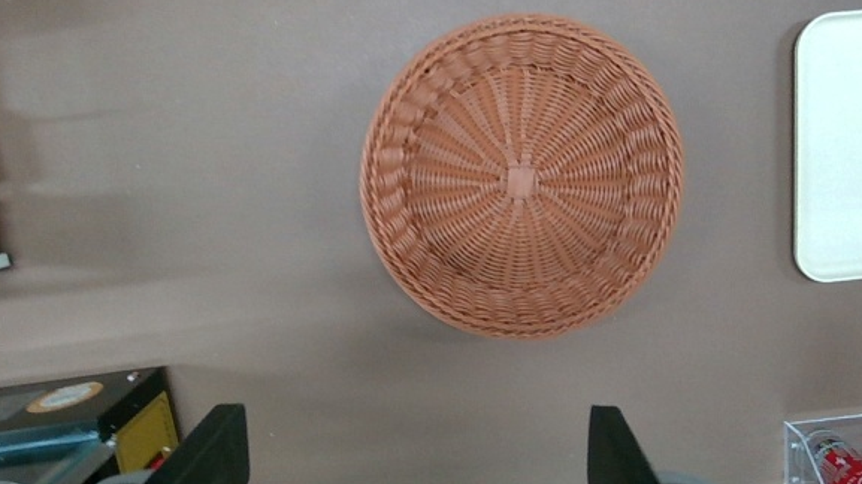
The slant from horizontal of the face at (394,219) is 61 deg.
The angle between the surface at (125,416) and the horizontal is 90 deg.
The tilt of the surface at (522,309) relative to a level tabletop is 53 deg.
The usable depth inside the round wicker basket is 4 centimeters.
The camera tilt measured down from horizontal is 79 deg.
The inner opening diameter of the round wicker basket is 27 centimeters.
